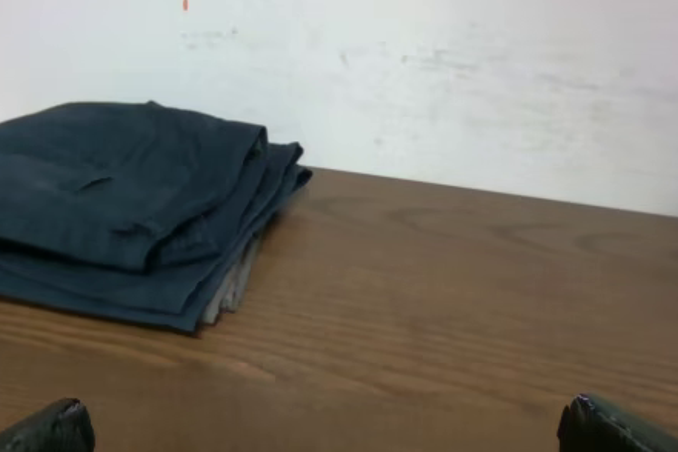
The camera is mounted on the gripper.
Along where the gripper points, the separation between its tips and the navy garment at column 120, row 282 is 8.9in.
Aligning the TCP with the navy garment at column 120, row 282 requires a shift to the left.
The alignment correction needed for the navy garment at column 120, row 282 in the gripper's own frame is 5.6in left and 3.9in down.
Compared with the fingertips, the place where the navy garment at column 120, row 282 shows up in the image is higher.
